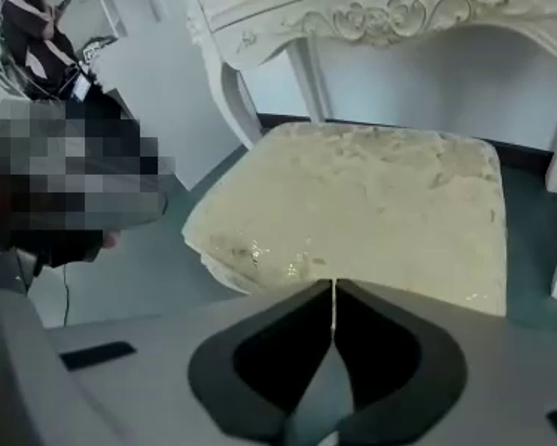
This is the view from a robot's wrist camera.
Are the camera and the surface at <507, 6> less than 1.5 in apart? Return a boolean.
False

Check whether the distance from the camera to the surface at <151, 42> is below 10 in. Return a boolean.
False

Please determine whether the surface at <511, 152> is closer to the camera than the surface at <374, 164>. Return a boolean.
False

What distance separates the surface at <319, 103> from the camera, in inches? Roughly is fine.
32

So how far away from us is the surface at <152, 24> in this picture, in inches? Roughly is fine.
29

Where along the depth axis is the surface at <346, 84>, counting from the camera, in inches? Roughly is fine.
29

